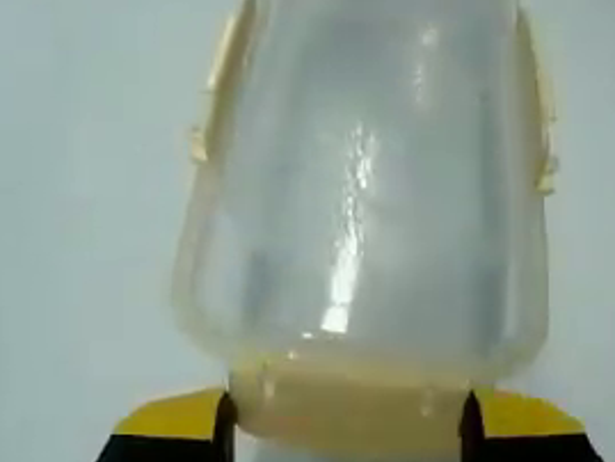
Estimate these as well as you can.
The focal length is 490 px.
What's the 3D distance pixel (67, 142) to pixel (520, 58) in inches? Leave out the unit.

10.0

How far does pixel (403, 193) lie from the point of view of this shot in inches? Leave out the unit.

6.6

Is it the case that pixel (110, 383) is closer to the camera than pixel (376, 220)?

No

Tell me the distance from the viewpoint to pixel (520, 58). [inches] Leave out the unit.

7.0

